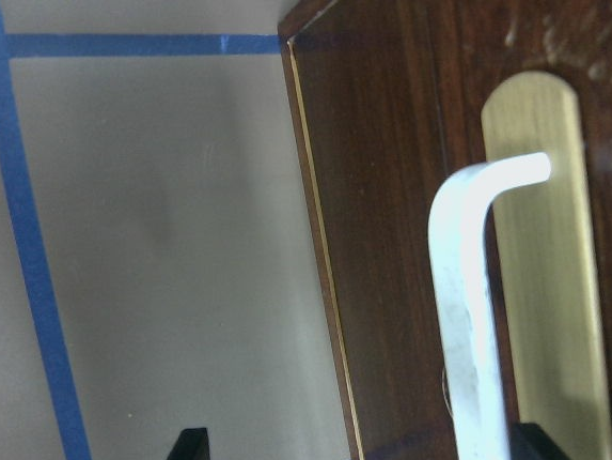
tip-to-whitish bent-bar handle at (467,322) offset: 2 cm right; 5 cm up; 3 cm back
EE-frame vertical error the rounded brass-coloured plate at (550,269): 6 cm up
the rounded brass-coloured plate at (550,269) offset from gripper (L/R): 5 cm right
